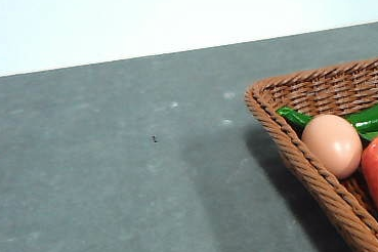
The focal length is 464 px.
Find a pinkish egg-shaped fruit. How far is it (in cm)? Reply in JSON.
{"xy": [331, 143], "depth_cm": 34.7}
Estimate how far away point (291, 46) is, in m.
0.701
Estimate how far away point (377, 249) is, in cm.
22.1
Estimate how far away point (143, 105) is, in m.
0.556
